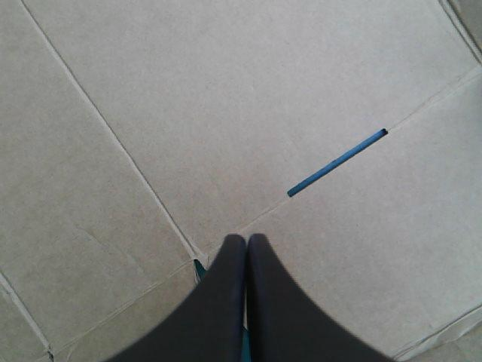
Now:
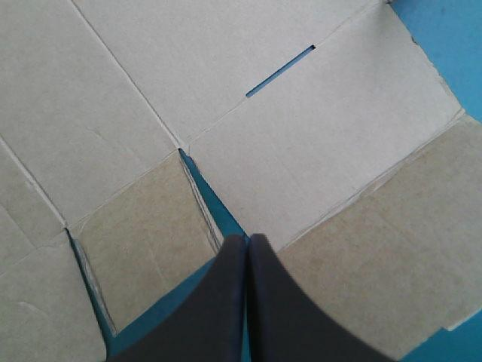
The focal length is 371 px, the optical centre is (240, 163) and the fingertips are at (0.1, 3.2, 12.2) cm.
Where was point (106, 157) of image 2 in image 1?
[101, 265]
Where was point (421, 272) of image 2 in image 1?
out of view
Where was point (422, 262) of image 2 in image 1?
out of view
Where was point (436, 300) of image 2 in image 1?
out of view
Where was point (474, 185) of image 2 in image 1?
out of view
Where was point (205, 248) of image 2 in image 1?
out of view
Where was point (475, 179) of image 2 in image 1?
out of view
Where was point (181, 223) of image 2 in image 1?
out of view
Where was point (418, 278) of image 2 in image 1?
out of view
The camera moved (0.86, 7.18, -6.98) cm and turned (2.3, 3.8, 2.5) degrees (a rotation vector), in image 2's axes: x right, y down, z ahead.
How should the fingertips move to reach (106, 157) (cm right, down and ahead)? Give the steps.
Match in image 1: (101, 265)
Lens distortion: small
Without the rotation = (101, 265) rotated by (-2.3, -3.8, -2.5) degrees = (75, 291)
Parallax in y = 291 - 157 = 134 px
Pixels from centre = 291 - 163 = 128 px
Depth = (focal length * move down - pixels from centre * move ahead) / parallax = (371 * 7.18 - 128 * (-6.98)) / 134 = (2663.78 - (-893.44)) / 134 = 3557.22 / 134 = 26.5 cm
Right of the camera = (x - centre x) * depth / focal length = (106 - 240) * 26.5 / 371 = -9.6 cm
Down from the camera = (y - centre y) * depth / focal length = (157 - 163) * 26.5 / 371 = -0.4 cm
Offset = (right, down, depth) - fingertips = (-9.6, -0.4, 26.5) - (0.1, 3.2, 12.2) = (-9.7, -3.6, 14.3) cm
Between the fingers? no
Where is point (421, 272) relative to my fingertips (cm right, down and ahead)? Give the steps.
Match in image 1: out of view, so can't triangulate
Depth by eye: about 24.6 cm
Right of the camera: about 11.9 cm
Down from the camera: about 7.1 cm
Offset = (right, down, depth) - fingertips = (11.9, 7.1, 24.6) - (0.1, 3.2, 12.2) = (11.8, 3.9, 12.4) cm
Between the fingers? no
